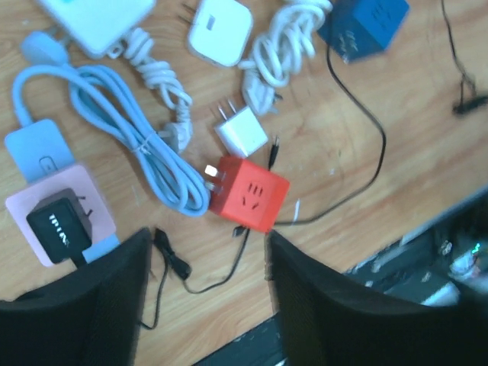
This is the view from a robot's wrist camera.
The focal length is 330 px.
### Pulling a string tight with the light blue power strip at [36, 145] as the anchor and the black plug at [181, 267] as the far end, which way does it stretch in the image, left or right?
Right

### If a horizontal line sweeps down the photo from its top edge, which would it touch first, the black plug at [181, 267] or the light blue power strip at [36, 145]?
The light blue power strip

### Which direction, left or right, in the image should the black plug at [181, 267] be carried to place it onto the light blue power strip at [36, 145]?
Left

